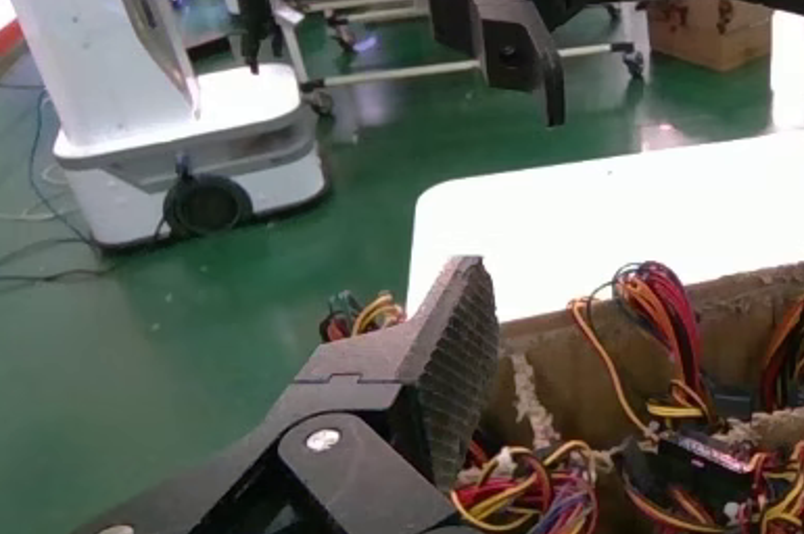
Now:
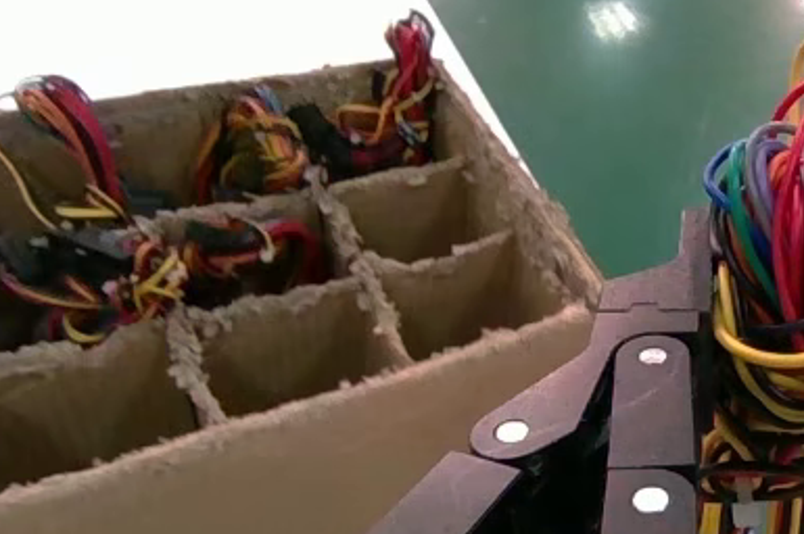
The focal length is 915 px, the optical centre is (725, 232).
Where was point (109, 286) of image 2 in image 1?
[733, 508]
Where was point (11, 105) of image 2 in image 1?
[608, 294]
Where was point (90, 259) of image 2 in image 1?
[707, 472]
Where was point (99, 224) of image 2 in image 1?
[687, 425]
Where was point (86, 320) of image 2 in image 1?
out of view
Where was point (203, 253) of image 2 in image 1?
out of view
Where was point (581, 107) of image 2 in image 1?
out of view
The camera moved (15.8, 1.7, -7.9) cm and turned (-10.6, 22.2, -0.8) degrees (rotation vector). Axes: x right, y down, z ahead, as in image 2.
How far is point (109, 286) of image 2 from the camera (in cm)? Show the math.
Same point in image 1: (733, 508)
Lens distortion: small
With the camera's turn undone = (733, 508) rotated by (10.6, -22.2, 0.8) degrees = (364, 340)
Disparity in x = 364 - 109 = 255 px
Pixels from centre = 364 - 725 = -361 px
Depth = (focal length * move right - pixels from centre * move ahead) / disparity = (915 * 15.8 - (-361) * (-7.9)) / 255 = (14457 - 2851.9) / 255 = 11605.1 / 255 = 45.5 cm
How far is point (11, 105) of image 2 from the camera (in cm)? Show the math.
Same point in image 1: (608, 294)
Lens distortion: too large to triangulate
Depth by eye ≈ 50.9 cm
